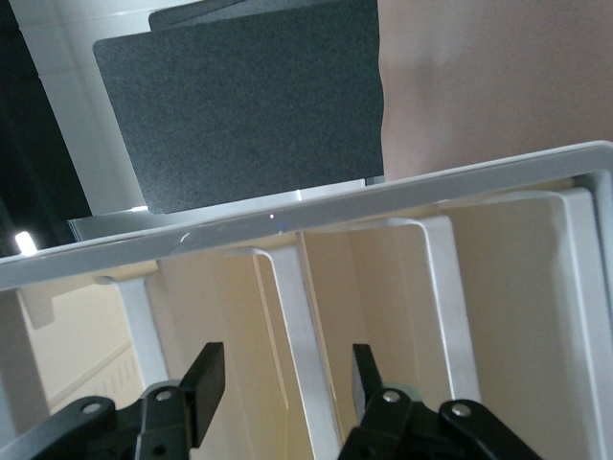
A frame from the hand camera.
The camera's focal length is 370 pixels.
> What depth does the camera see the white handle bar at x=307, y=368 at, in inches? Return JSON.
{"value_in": 6.3}
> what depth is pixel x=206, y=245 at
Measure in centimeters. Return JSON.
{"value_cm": 15.0}
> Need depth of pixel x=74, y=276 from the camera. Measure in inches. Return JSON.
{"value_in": 5.9}
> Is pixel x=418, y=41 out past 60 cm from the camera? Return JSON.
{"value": false}
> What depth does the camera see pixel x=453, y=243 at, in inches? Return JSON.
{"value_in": 6.2}
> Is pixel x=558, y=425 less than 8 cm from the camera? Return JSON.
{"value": false}
